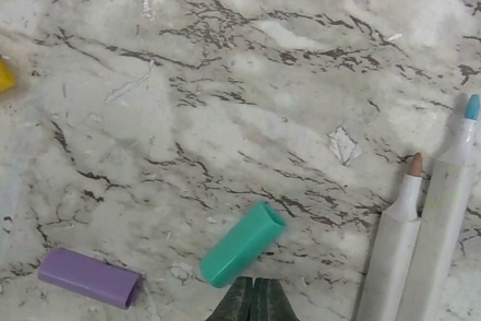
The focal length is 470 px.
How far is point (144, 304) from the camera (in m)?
0.17
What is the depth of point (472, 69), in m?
0.14
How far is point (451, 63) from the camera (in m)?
0.14
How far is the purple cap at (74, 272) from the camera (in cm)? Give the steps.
Actual size ≈ 3.1 cm
Opposite edges: (42, 261), (134, 292)
Size in the image = √((134 - 42)² + (292 - 261)²) = 97 px
Distance from the camera = focal length × actual size / size in the image = 470 × 3.1 / 97 = 15.0 cm
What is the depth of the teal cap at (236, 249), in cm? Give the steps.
Actual size ≈ 3.2 cm
Opposite edges: (206, 280), (274, 212)
Size in the image = √((274 - 206)² + (280 - 212)²) = 96 px
Distance from the camera = focal length × actual size / size in the image = 470 × 3.2 / 96 = 15.7 cm
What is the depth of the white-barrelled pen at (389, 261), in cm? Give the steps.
Actual size ≈ 1.2 cm
Opposite edges: (371, 256), (408, 266)
Size in the image = √((408 - 371)² + (266 - 256)²) = 38 px
Distance from the camera = focal length × actual size / size in the image = 470 × 1.2 / 38 = 14.8 cm
